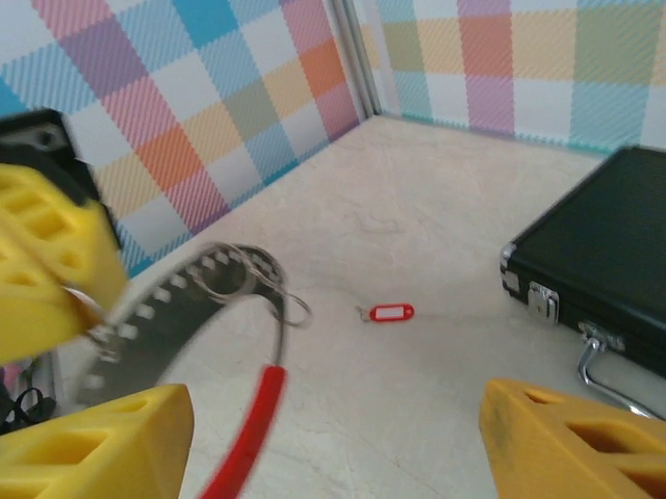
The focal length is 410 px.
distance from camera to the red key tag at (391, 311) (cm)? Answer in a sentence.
I'd estimate 44.6 centimetres.

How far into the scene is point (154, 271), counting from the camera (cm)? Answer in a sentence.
I'd say 67.9 centimetres.

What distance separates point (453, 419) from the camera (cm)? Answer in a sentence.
I'd say 34.1 centimetres.

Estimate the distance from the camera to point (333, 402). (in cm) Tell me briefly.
39.0 centimetres.

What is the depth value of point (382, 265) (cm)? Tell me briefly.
Roughly 50.8 centimetres from the viewpoint.

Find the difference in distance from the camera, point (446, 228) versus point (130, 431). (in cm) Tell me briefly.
Looks like 45.1 centimetres.

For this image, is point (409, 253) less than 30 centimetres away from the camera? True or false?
False

